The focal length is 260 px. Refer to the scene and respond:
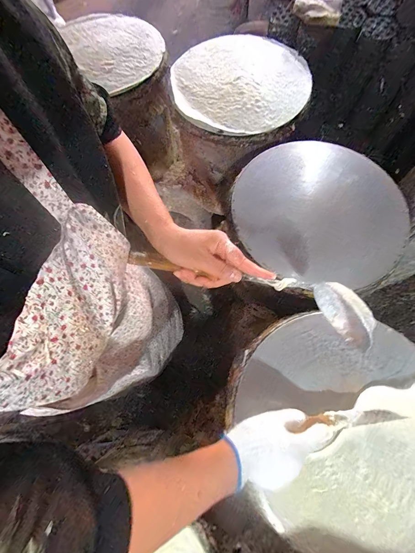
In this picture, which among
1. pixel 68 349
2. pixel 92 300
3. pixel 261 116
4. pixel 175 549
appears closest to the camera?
pixel 68 349

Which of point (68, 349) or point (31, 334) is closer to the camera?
point (31, 334)

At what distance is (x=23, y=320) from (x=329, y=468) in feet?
1.621

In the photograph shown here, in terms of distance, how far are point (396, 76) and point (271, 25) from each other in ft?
1.435

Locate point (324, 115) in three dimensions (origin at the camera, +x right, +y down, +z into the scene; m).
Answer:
(0.456, -0.626, 1.007)

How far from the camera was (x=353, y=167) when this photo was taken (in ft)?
2.082

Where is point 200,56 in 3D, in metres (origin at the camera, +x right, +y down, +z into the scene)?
(-0.021, -0.666, 0.784)

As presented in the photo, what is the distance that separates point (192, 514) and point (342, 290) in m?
0.301

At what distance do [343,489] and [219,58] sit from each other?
3.545ft

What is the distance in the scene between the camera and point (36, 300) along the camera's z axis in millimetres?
224

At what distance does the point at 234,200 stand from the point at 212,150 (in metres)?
0.232

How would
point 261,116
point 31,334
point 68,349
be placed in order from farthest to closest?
1. point 261,116
2. point 68,349
3. point 31,334

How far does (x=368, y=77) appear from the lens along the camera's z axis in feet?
2.806

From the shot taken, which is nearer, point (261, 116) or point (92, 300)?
point (92, 300)

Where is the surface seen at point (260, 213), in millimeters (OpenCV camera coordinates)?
(122, -146, 597)

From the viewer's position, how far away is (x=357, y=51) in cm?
83.2

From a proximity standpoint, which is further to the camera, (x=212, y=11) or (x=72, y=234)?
(x=212, y=11)

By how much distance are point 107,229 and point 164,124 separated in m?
0.862

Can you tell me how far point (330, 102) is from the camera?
0.971 m

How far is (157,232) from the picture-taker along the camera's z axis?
359 millimetres

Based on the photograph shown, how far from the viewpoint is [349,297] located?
0.963 ft

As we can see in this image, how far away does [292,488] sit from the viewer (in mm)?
417

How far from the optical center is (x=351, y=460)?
0.426m
